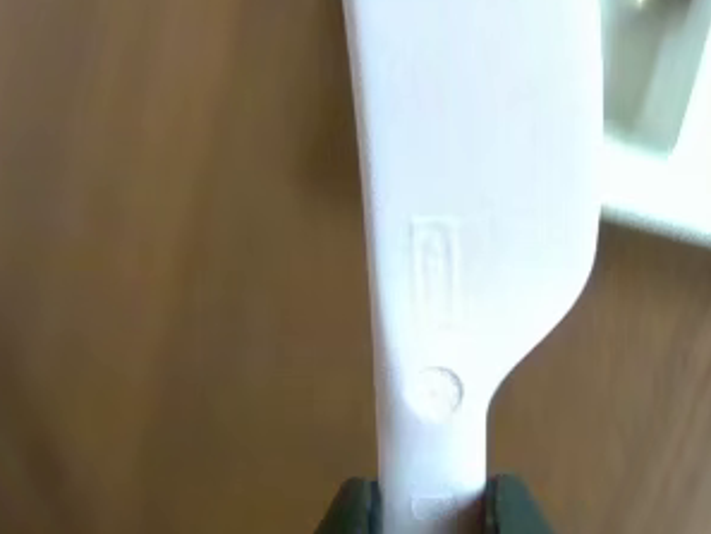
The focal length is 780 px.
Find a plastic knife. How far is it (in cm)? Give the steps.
Position in the image: (463, 171)
Edge pixels: (370, 243), (597, 232)
Size in the image = sqrt((597 - 370)^2 + (243 - 232)^2) = 227 px
Physical size ≈ 2.5 cm
Depth = focal length * physical size / size in the image = 780 * 2.5 / 227 = 8.6 cm
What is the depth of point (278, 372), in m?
0.391
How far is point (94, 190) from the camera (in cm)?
39.6
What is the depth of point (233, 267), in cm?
38.5
